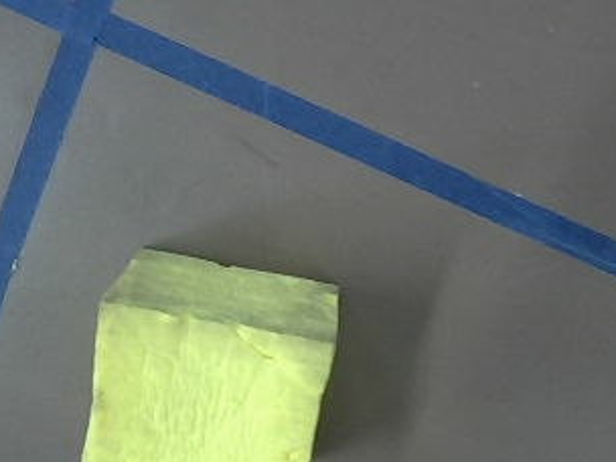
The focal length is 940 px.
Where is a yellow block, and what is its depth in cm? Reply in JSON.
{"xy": [211, 363], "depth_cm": 23.1}
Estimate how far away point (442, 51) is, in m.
0.270
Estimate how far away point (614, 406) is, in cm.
29.6
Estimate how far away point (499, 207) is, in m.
0.281
